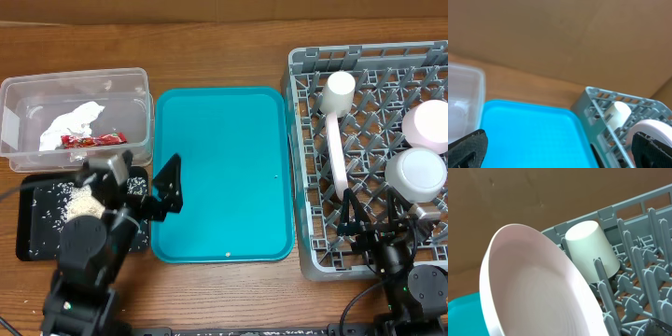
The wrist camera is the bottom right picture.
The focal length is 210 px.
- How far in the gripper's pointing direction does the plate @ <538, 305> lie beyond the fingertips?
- 10 centimeters
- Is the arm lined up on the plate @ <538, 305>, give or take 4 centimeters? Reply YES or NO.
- NO
